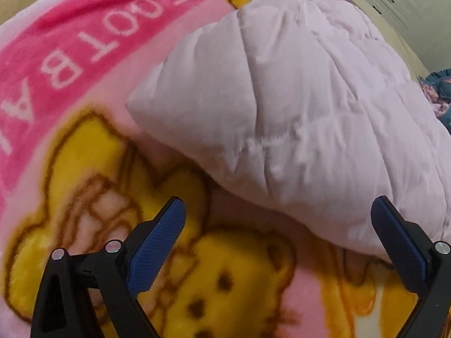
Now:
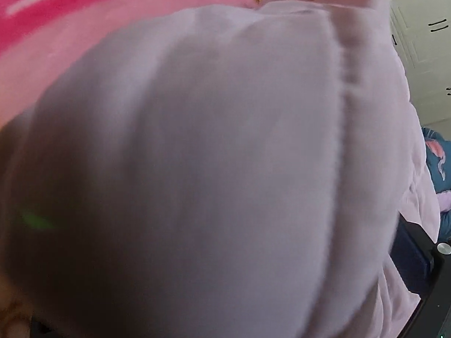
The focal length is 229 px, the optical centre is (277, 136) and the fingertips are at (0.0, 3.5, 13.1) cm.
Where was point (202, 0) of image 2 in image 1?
[204, 25]
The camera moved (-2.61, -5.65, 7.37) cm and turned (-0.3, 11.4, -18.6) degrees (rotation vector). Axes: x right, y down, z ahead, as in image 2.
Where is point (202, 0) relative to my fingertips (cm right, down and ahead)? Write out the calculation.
Match in image 1: (204, 25)
Lens distortion: too large to triangulate
Estimated depth ≈ 14.4 cm
Right of the camera ≈ -5.6 cm
Down from the camera ≈ -10.3 cm
From the fingertips = (right, down, depth) − fingertips = (-5.6, -10.3, 14.4) − (0.0, 3.5, 13.1) = (-5.6, -13.8, 1.3) cm
Would closing now pinch that exact spot? no
